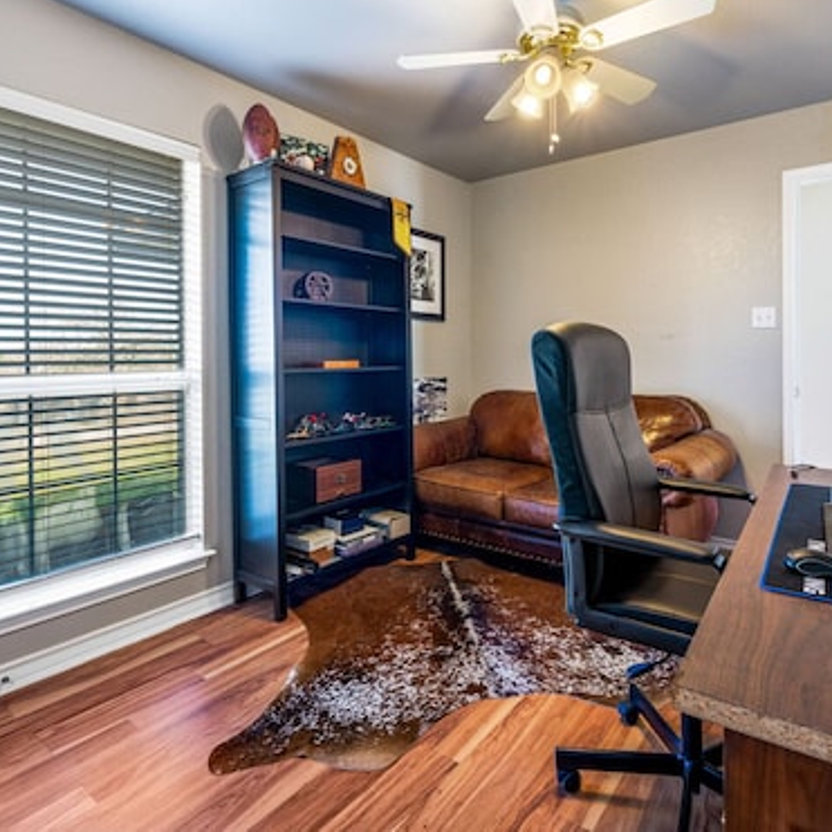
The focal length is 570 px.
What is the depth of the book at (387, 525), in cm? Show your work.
Edge pixels: (363, 515), (410, 515)
Actual span ≈ 25.7 cm
Span in pixels = 410 - 363 = 47 px
Depth = focal length × actual span / span in pixels = 570 × 25.7 / 47 = 311.7 cm
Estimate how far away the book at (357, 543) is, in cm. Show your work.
Edge pixels: (335, 550), (384, 532)
Actual span ≈ 26.8 cm
Span in pixels = √((384 - 335)² + (550 - 532)²) = 52 px
Depth = focal length × actual span / span in pixels = 570 × 26.8 / 52 = 293.8 cm
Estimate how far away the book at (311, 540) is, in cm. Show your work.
Edge pixels: (285, 538), (337, 538)
Actual span ≈ 24.6 cm
Span in pixels = 337 - 285 = 52 px
Depth = focal length × actual span / span in pixels = 570 × 24.6 / 52 = 269.7 cm
